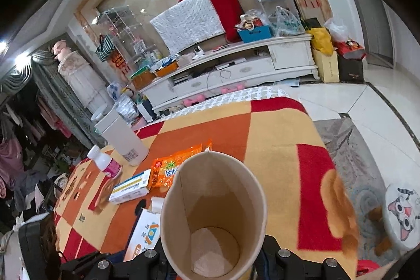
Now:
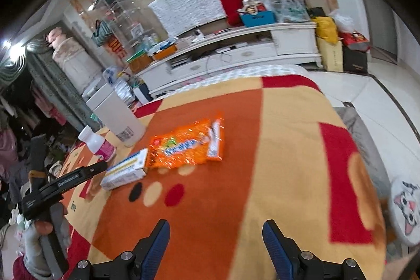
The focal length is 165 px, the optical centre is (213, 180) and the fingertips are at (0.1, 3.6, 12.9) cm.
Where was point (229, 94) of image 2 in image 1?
[221, 118]
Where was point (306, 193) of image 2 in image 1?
[281, 208]
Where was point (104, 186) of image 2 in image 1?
[112, 201]
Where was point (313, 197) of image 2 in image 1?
[286, 211]
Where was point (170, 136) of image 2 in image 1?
[169, 159]
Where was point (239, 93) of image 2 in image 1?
[230, 117]
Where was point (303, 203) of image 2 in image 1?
[277, 217]
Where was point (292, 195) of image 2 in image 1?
[267, 209]
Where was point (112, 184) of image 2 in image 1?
[120, 200]
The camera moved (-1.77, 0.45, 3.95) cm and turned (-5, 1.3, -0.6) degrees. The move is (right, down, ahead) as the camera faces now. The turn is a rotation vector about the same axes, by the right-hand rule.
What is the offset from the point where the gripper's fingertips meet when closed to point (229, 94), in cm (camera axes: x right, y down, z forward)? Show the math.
Same point in image 1: (221, 118)
Lens distortion: noticeable, but triangulation still works here
With the camera's turn undone = (221, 118) rotated by (5, -1.3, 0.6) degrees = (218, 101)
Disparity in x = 218 - 229 = -11 px
Pixels from centre = 218 - 213 = 5 px
Depth = (focal length * move right - pixels from centre * move ahead) / disparity = (165 * (-1.77) - 5 * 3.95) / (-11) = (-292.05 - 19.75) / (-11) = -311.8 / (-11) = 28.3 cm
Right of the camera: about 3.0 cm
Down from the camera: about -16.5 cm
Offset = (right, down, depth) - fingertips = (3.0, -16.5, 28.3) - (0.1, 3.6, 12.9) = (2.9, -20.1, 15.4) cm
Between the fingers? no
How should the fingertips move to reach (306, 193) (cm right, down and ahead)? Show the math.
Same point in image 1: (281, 208)
Lens distortion: too large to triangulate
Depth by eye: about 14.1 cm
Right of the camera: about 9.0 cm
Down from the camera: about 1.3 cm
Offset = (right, down, depth) - fingertips = (9.0, 1.3, 14.1) - (0.1, 3.6, 12.9) = (8.9, -2.3, 1.2) cm
Between the fingers? no
